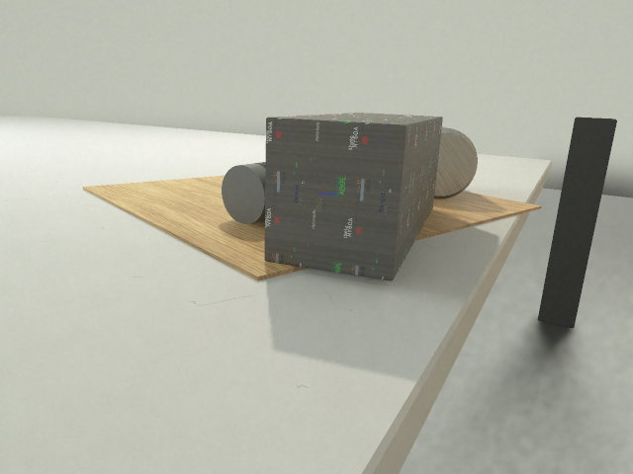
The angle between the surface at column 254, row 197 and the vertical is 0 deg.
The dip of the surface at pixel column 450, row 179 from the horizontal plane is 90 deg.
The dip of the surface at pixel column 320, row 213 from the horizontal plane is 90 deg.
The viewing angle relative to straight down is 74 deg.
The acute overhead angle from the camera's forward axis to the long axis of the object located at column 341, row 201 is 19 deg.
